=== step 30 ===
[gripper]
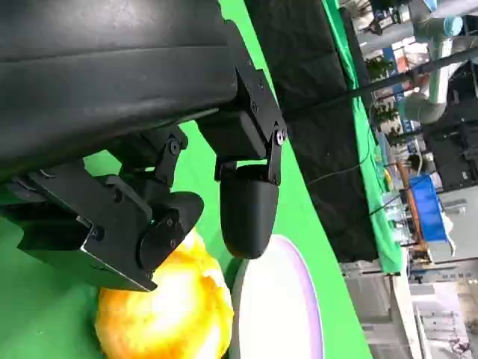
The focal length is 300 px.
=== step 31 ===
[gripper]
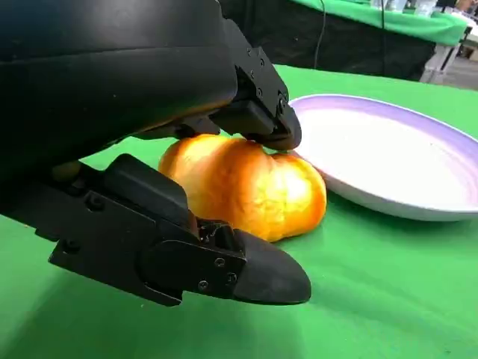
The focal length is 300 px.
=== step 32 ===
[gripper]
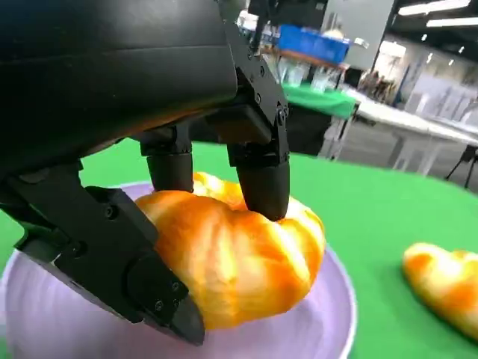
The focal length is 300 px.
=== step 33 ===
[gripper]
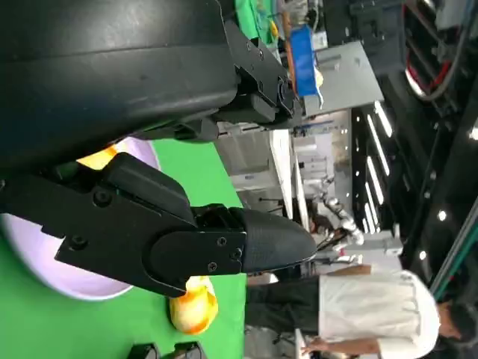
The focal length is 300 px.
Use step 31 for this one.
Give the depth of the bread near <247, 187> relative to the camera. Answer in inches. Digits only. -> 5.6
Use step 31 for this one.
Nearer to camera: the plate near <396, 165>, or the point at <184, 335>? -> point at <184, 335>
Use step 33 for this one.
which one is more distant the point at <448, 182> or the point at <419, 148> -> point at <419, 148>
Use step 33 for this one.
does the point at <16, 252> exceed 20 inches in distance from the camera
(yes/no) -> No
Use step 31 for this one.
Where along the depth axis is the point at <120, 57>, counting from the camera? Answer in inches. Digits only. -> 2.4
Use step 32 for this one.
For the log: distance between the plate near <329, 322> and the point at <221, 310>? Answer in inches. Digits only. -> 3.6
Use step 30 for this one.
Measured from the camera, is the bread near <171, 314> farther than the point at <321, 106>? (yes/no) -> No
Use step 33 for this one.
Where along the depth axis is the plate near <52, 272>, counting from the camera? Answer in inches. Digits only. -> 8.5
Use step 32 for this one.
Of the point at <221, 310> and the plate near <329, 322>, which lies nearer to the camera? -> point at <221, 310>
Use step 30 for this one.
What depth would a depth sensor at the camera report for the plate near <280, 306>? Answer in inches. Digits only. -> 13.4
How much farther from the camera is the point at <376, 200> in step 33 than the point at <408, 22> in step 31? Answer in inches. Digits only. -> 186.5
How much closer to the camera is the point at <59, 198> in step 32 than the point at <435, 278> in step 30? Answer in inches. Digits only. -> 218.8
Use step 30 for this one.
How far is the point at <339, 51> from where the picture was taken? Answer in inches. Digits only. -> 32.8
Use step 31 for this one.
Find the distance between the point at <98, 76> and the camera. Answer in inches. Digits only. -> 2.3
